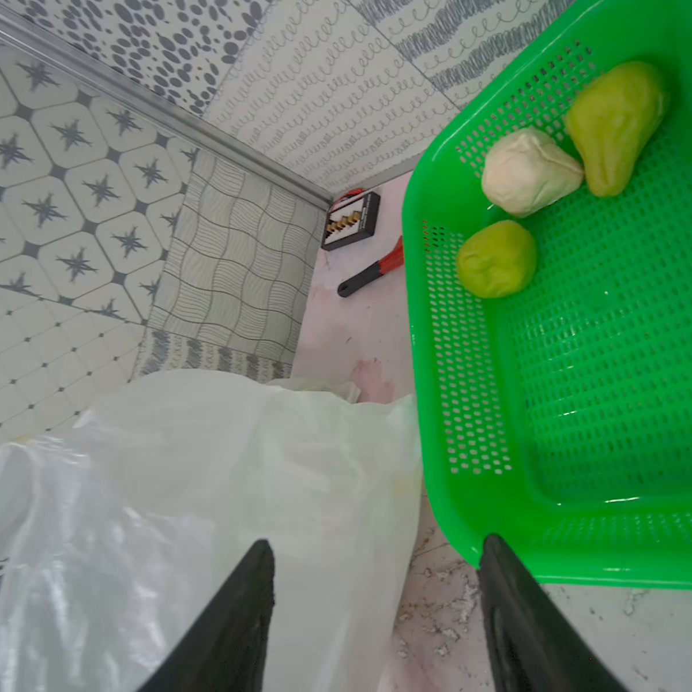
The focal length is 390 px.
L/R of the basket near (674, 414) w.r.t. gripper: right
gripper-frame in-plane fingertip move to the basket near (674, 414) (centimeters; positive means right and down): (21.1, 7.8)
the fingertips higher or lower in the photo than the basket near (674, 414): lower
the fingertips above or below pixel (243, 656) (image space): above
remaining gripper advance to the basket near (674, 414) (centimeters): 16.0
